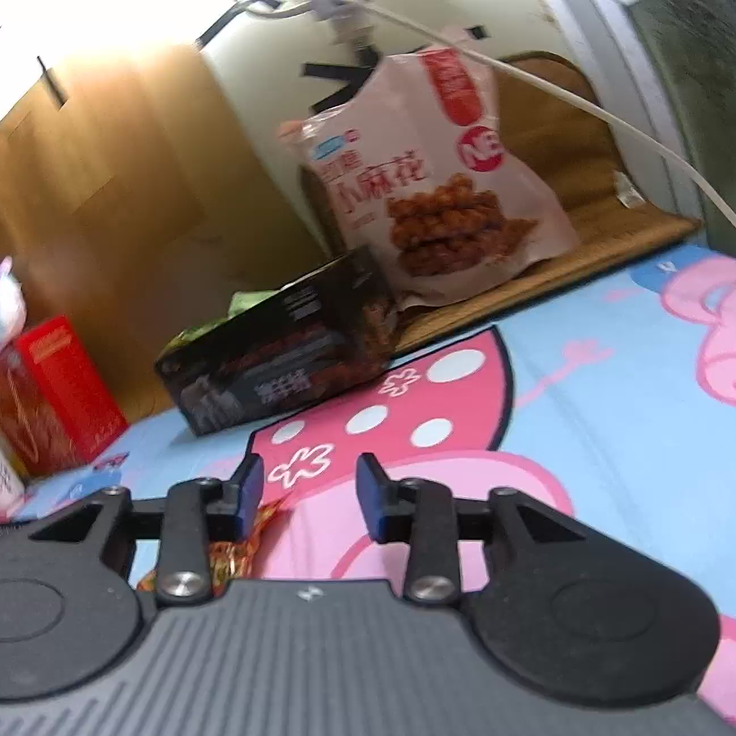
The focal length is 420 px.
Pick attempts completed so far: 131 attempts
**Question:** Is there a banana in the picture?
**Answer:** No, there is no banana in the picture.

**Question:** How wide is the black box at pixel <284, 351>, so I know how far to open the claw? Round it.
**Answer:** 9 centimetres.

**Question:** What is the longest dimension of the black box at pixel <284, 351>? Round it.
**Answer:** 22 centimetres.

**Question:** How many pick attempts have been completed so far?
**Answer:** 131 pick attempts have been completed so far.

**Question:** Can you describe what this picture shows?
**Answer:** A robot gripper is over a colourful blue and pink cartoon surface, with a black box, a snack bag, a red box and a shiny orange wrapper nearby.

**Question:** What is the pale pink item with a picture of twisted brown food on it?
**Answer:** A bag of snacks

